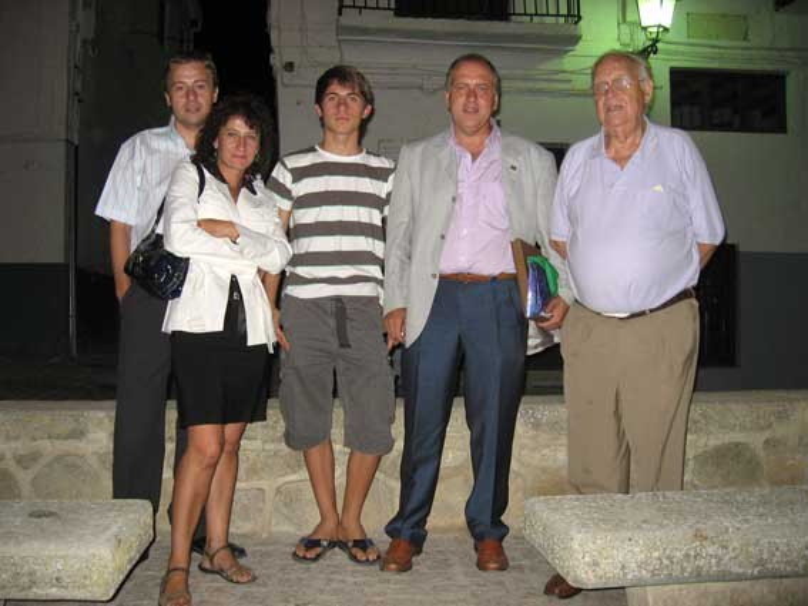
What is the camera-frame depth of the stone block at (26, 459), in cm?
343.8
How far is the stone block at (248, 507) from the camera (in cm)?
353.3
